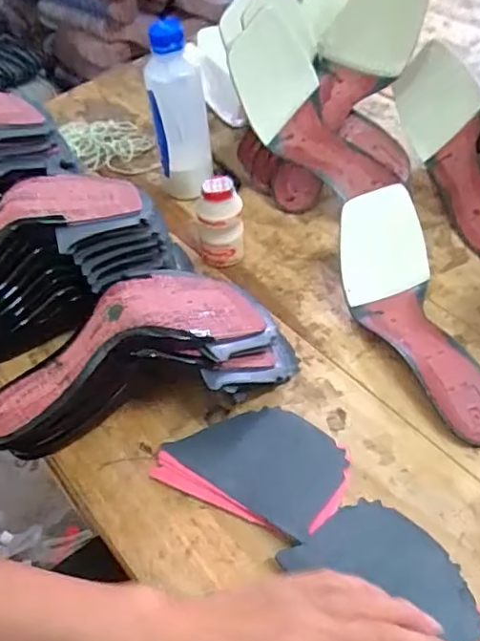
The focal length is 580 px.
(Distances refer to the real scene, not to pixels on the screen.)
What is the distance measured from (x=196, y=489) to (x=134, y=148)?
0.473 m

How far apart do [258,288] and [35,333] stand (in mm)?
214

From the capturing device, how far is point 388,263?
544mm

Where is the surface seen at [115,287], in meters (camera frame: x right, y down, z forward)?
(-0.100, -0.025, 0.458)

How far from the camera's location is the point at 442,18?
955 millimetres

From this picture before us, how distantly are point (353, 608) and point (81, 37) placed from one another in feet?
6.341

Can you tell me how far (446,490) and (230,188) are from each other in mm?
320

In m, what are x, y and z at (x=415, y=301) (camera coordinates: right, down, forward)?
(0.161, -0.015, 0.542)

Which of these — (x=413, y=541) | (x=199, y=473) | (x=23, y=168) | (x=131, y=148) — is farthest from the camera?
(x=131, y=148)

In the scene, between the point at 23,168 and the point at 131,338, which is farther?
the point at 23,168

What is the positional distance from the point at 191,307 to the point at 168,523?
0.167 metres

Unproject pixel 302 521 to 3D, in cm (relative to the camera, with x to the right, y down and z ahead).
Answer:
(4.3, 14.1, 39.3)

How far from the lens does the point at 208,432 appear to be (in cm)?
45.6

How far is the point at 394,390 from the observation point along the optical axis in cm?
48.2

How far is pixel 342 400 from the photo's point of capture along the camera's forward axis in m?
0.476

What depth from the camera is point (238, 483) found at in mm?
420

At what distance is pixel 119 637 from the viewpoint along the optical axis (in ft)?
0.892

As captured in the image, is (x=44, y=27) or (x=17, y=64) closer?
(x=17, y=64)

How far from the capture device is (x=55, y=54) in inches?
79.54

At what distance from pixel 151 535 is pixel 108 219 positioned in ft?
0.830

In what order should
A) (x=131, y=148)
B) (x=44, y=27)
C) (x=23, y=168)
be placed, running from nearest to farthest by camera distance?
1. (x=23, y=168)
2. (x=131, y=148)
3. (x=44, y=27)

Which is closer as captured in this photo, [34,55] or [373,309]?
[373,309]

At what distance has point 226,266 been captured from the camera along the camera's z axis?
0.592 m
